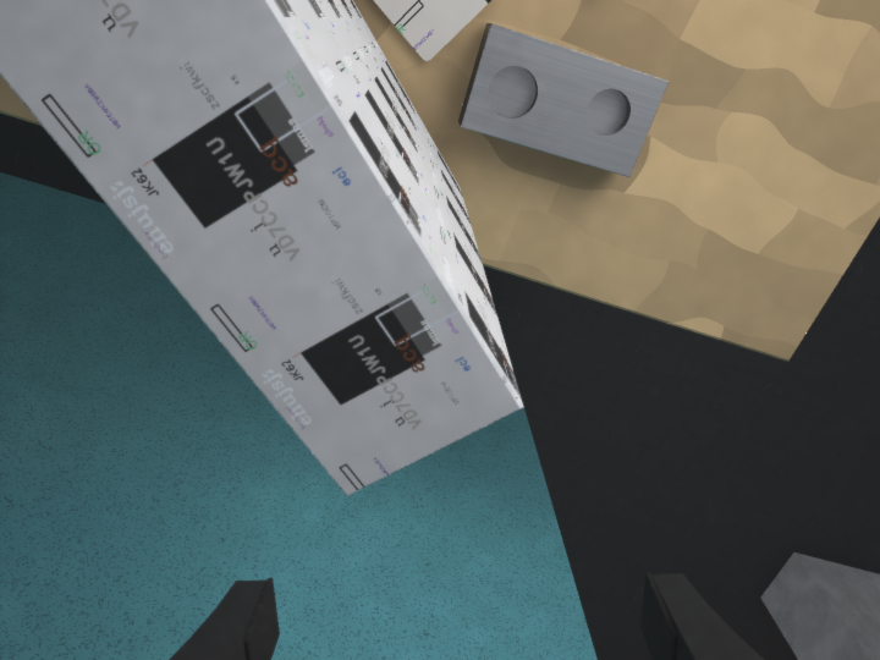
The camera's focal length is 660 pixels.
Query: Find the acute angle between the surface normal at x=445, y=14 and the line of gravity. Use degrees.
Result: 0
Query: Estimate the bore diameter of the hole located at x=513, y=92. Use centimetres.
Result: 2.6
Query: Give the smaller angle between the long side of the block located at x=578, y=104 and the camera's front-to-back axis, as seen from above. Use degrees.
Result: 69
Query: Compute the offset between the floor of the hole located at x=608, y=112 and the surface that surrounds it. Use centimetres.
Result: 0.7
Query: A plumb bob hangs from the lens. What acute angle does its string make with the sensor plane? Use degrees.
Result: 65
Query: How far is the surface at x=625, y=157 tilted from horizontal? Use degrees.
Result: 0
